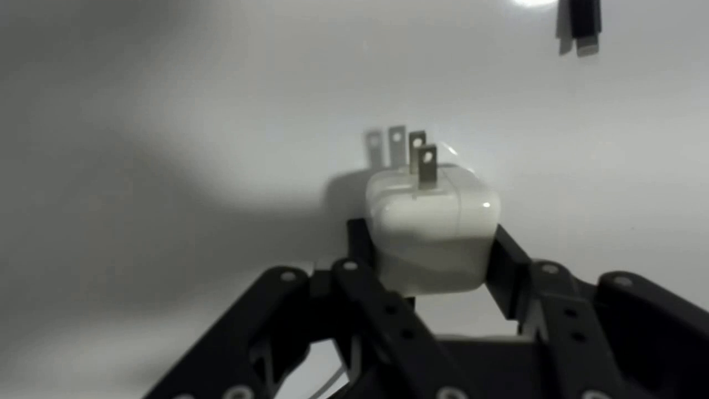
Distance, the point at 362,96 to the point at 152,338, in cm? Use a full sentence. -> The 3D distance between the point at 362,96 and the point at 152,338 comes to 14.2 centimeters.
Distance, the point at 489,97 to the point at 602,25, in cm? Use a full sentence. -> The 3D distance between the point at 489,97 and the point at 602,25 comes to 4.8 centimeters.
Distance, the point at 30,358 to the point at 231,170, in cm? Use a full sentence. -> The 3D distance between the point at 30,358 and the point at 231,170 comes to 12.5 centimeters.
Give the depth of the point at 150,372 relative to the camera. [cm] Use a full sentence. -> In this image, the depth of the point at 150,372 is roughly 19.3 centimeters.
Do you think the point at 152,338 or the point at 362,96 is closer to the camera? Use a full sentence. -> Checking the point at 152,338 against the point at 362,96, the one with less depth is the point at 362,96.
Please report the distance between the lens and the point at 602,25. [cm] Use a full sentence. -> The camera is separated from the point at 602,25 by 15.2 centimeters.
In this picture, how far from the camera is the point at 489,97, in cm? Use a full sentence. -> Looking through the camera, the point at 489,97 is about 15.8 centimeters away.
